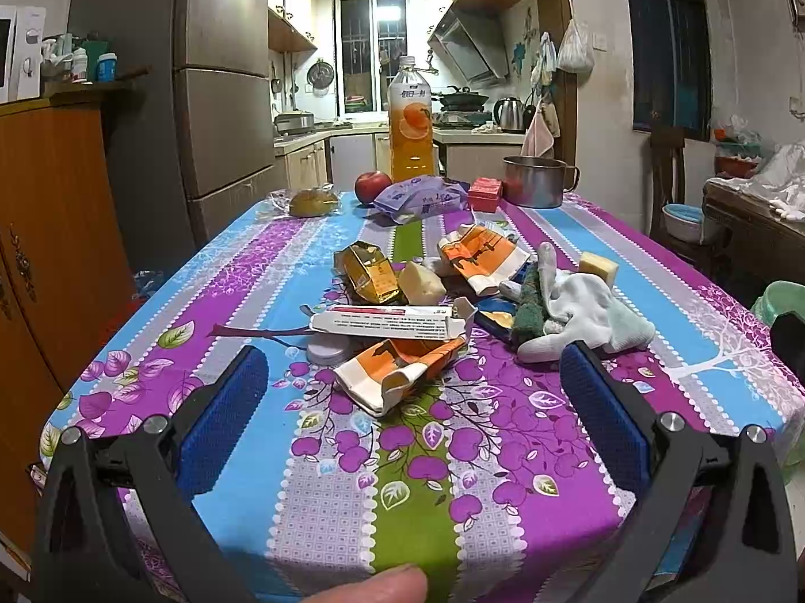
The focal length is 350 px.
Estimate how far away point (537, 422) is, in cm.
21.3
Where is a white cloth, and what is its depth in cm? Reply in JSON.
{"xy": [582, 318], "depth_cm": 25.6}
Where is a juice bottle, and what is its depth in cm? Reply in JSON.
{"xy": [411, 125], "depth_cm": 63.3}
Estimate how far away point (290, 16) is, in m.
1.99
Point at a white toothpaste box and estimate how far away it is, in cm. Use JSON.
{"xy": [381, 322], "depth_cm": 27.4}
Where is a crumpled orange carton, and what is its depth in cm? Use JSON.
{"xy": [398, 373], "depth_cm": 20.9}
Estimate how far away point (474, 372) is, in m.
0.27
